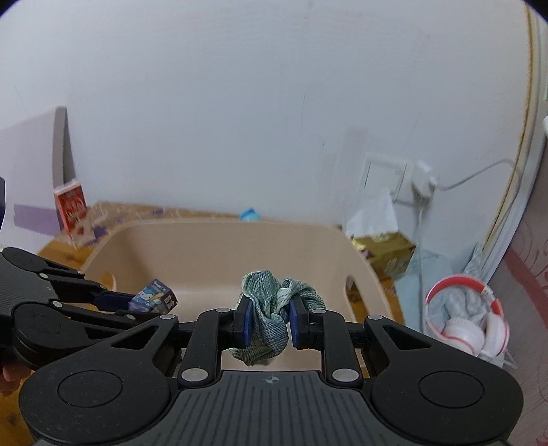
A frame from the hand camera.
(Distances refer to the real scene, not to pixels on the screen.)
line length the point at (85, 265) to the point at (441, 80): 63 cm
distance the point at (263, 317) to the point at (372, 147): 44 cm
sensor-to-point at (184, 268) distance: 34 cm
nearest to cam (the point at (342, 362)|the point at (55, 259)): The point at (342, 362)
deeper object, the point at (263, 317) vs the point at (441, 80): The point at (441, 80)
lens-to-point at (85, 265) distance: 22 cm
